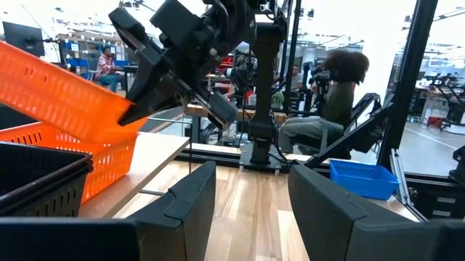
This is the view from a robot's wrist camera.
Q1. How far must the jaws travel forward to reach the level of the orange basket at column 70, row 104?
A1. 14.3 centimeters

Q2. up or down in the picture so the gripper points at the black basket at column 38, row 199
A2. down

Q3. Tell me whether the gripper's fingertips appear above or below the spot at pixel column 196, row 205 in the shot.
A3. above

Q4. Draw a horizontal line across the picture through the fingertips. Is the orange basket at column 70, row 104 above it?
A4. yes

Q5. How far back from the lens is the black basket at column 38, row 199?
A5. 16.5 centimeters

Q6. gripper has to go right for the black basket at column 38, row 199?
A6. no

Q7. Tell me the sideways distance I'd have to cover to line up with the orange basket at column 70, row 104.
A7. left 18.3 centimeters

